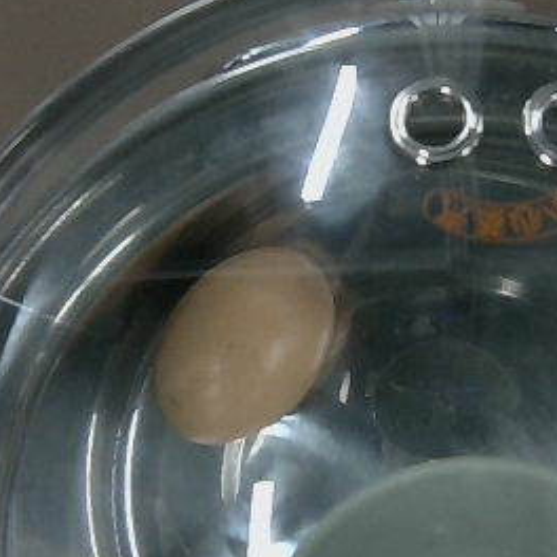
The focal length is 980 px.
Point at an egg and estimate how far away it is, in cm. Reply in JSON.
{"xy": [245, 342], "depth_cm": 24.8}
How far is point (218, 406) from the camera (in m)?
0.25
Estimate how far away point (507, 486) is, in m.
0.15
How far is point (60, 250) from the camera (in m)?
0.20
